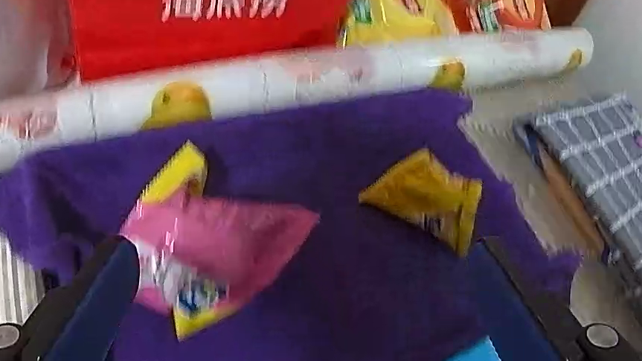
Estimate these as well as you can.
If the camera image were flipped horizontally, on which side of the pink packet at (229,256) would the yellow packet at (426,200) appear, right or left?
left
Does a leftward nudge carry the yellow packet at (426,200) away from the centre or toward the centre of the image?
toward the centre
